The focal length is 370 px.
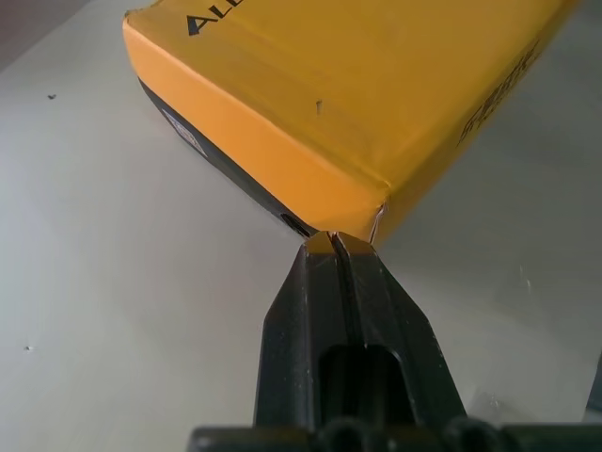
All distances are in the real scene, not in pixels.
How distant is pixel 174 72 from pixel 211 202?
61mm

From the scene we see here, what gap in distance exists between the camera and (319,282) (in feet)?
0.229

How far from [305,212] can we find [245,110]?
0.038 meters

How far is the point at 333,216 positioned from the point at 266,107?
0.039 metres

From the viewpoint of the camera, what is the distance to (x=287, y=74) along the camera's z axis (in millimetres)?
120

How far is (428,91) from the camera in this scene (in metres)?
0.115

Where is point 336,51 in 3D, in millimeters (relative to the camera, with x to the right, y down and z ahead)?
(12, -59, 123)

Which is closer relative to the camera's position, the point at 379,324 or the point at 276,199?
the point at 379,324

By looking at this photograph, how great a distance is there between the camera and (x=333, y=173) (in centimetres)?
10.5

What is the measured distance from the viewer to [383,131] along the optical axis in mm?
108

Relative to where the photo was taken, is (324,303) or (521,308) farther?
(521,308)

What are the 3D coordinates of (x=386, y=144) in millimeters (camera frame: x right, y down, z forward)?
(25, -24, 107)

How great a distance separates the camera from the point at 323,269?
0.074 meters

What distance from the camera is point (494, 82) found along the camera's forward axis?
0.119m

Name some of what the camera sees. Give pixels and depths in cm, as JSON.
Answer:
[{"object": "shoebox", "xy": [310, 85], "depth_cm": 11.7}]

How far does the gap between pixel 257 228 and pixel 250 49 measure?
7.5 cm

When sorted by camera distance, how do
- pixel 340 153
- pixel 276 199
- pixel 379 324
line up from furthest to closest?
pixel 276 199 → pixel 340 153 → pixel 379 324

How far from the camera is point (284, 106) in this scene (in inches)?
4.50
